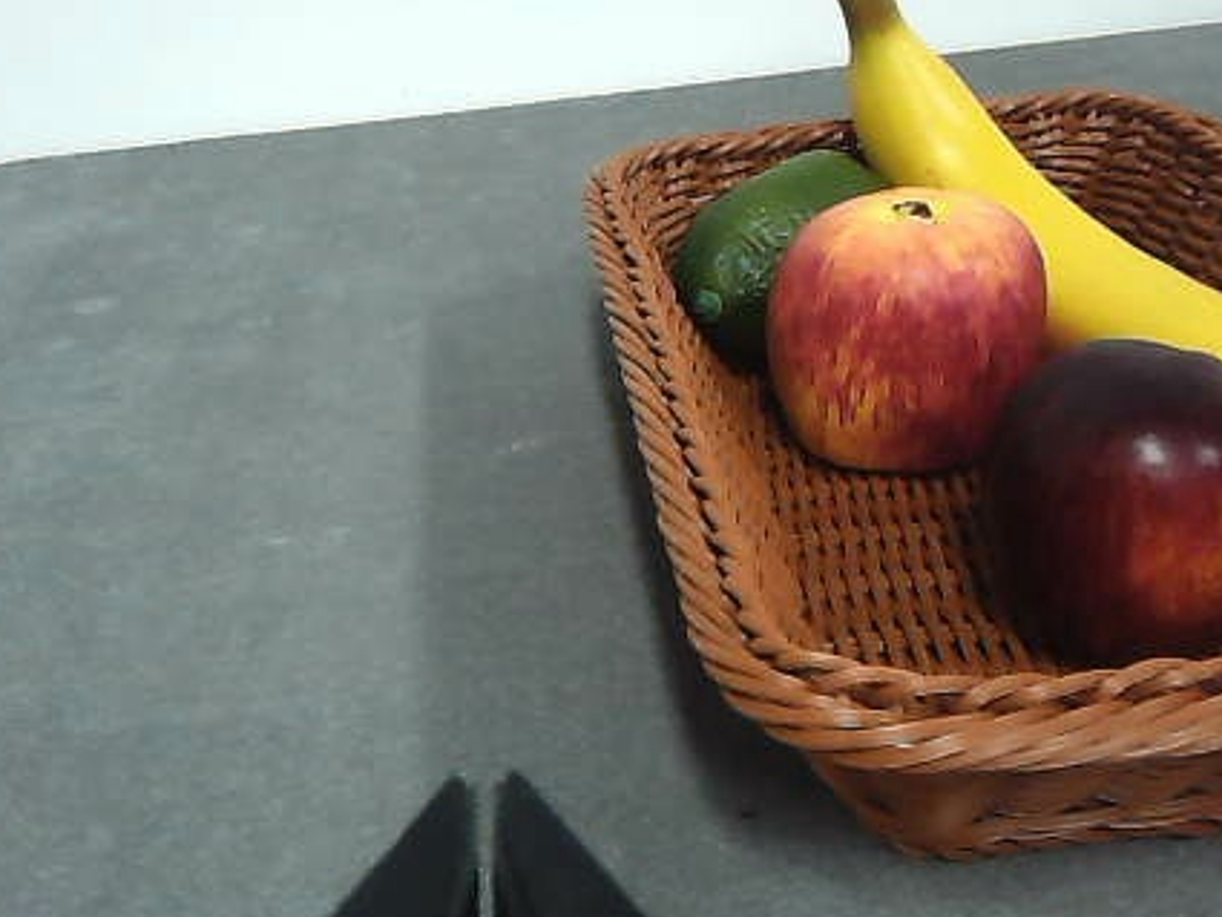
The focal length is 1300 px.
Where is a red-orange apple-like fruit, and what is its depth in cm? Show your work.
Position in the image: (910, 297)
Edges: (907, 188), (907, 469)
Size in the image = 469 - 188 = 281 px
Physical size ≈ 7.2 cm
Distance from the camera = focal length · physical size / size in the image = 1300 · 7.2 / 281 = 33.3 cm
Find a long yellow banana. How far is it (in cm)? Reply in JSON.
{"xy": [930, 133], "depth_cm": 39.2}
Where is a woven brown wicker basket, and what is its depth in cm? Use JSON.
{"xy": [832, 587], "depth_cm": 31.5}
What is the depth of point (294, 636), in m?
0.338
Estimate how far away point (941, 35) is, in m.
0.709
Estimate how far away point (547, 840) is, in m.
0.107
